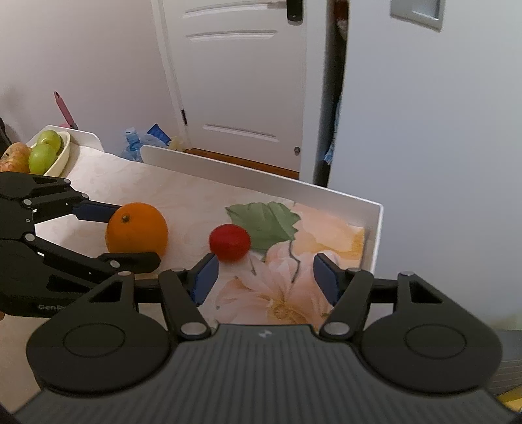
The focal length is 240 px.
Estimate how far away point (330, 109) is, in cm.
23.9
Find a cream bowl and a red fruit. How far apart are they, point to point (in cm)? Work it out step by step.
Cream bowl: at (64, 153), depth: about 29.1 cm
Red fruit: at (230, 242), depth: about 18.7 cm
Difference in the image plane: about 31.7 cm
Depth difference = 29.1 - 18.7 = 10.4 cm
Total distance = sqrt(difference in the image plane^2 + depth difference^2) = sqrt(31.7^2 + 10.4^2) = 33.4 cm
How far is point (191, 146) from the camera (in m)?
1.608
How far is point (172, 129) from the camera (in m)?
1.457
